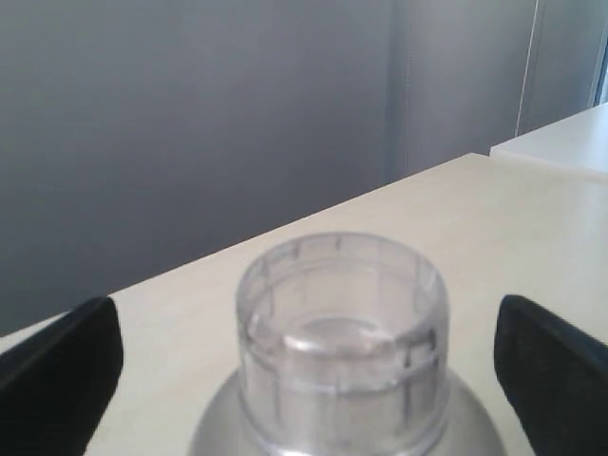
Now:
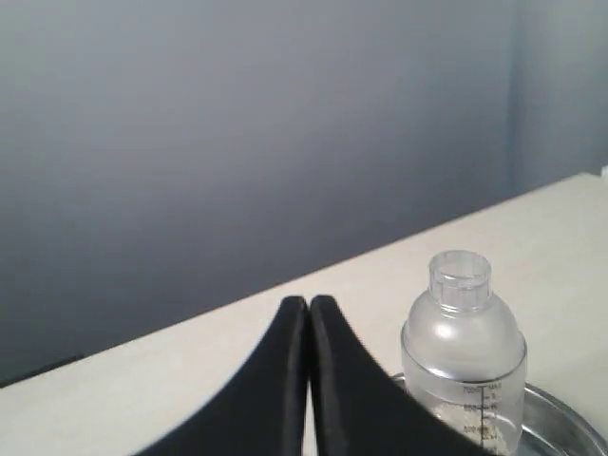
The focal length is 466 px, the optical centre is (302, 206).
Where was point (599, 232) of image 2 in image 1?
[507, 214]
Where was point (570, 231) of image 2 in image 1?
[473, 214]
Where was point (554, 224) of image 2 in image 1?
[454, 206]
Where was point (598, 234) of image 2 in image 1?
[506, 216]
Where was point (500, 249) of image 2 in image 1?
[394, 238]
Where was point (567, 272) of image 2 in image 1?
[481, 265]
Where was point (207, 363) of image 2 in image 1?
out of view
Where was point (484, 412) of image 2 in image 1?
out of view
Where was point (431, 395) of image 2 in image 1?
out of view
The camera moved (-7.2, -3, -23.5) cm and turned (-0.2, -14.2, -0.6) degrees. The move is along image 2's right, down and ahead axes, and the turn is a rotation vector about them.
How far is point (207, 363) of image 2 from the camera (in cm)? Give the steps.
In image 1: out of view, so can't triangulate
Depth ≈ 58.9 cm
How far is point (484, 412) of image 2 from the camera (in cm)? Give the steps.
In image 1: out of view, so can't triangulate
Depth ≈ 31.6 cm
